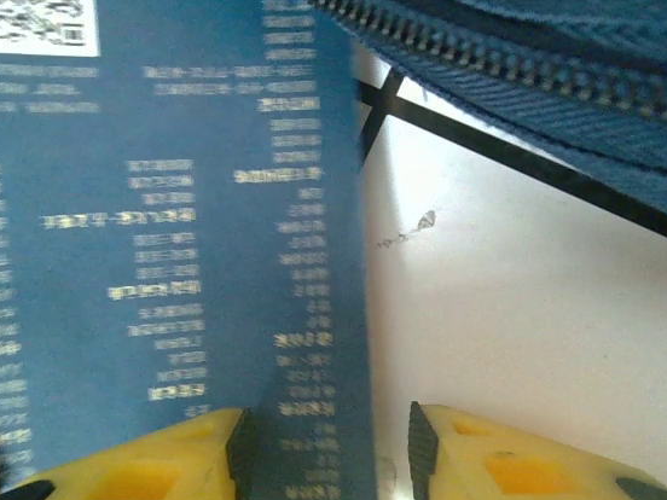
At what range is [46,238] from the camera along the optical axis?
0.296ft

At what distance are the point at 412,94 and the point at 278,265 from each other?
44mm

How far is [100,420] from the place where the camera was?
0.091m

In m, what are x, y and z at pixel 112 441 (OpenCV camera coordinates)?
(-0.043, 0.038, 0.091)

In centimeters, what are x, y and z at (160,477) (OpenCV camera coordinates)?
(-2.6, 3.4, 6.9)

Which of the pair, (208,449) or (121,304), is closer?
(208,449)

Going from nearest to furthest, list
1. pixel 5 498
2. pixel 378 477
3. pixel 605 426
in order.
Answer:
1. pixel 5 498
2. pixel 605 426
3. pixel 378 477

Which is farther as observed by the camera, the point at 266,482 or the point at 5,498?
the point at 266,482

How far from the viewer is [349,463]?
0.098 meters

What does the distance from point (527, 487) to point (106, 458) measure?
0.206 ft

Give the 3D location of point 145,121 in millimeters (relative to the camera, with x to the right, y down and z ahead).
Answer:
(-37, -26, 94)

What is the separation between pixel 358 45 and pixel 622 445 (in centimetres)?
9.0

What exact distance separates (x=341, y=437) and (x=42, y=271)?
6.8 centimetres

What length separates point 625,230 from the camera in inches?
3.06

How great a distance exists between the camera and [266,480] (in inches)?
3.77

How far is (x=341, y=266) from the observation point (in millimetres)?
98

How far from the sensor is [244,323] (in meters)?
0.096

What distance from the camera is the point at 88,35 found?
0.092 meters

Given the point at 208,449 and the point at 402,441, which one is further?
the point at 402,441

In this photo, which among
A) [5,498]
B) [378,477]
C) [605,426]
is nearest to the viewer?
[5,498]

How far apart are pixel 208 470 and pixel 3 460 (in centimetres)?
5.1

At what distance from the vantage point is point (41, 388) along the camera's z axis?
0.293 ft

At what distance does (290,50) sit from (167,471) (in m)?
0.081
